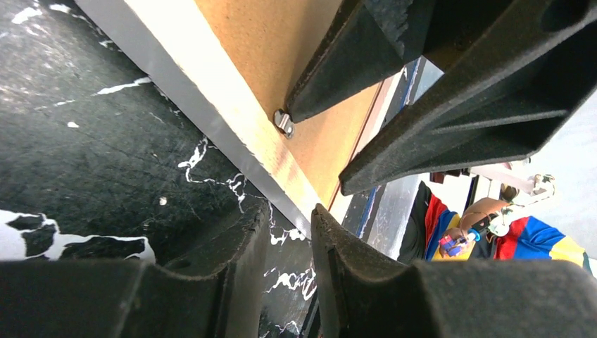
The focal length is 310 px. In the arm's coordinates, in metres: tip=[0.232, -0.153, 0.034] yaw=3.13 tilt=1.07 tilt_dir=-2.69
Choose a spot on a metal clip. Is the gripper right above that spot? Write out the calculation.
Metal clip: at (282, 121)
Going straight down, the gripper lands at: (262, 199)
Error right in the image ≈ 0.006 m
Error up in the image ≈ 0.041 m
Image right, in the arm's axes = (cos(yaw), sin(yaw)) = (cos(3.13), sin(3.13)) = (-1.000, 0.012)
Image up, in the arm's axes = (-sin(yaw), cos(yaw)) = (-0.012, -1.000)
Move = error right × image right + error up × image up = 0.006 × (-1.000, 0.012) + 0.041 × (-0.012, -1.000) = (-0.006, -0.041) m
Goal = tip + move = (0.232, -0.153) + (-0.006, -0.041) = (0.226, -0.194) m
Distance to move = √((-0.006)² + (-0.041)²) = 0.041 m
Lined up (within 0.02 m)? 0.041 ≥ 0.02, so no
